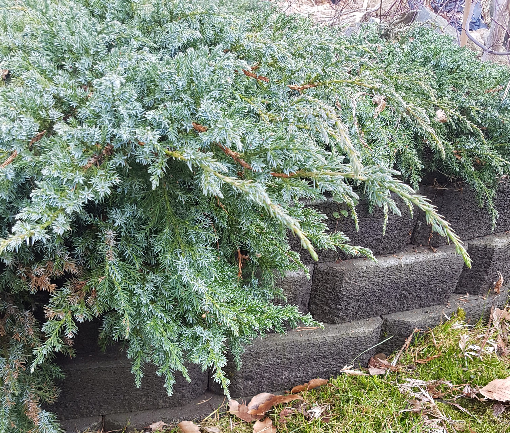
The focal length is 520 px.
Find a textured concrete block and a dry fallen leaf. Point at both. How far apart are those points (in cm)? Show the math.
Textured concrete block: pixel (301, 357), depth ≈ 82.7 cm
Dry fallen leaf: pixel (272, 403), depth ≈ 80.2 cm
Difference in the image plane ≈ 7.9 cm
Depth difference = 82.7 - 80.2 = 2.5 cm
Distance = √(difference in the image plane² + depth difference²) = √(7.9² + 2.5²) = 8.3 cm
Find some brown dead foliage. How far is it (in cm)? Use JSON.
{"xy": [309, 385], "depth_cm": 83.5}
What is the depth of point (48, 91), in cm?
55.3
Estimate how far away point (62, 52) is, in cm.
59.5
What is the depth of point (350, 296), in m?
0.83
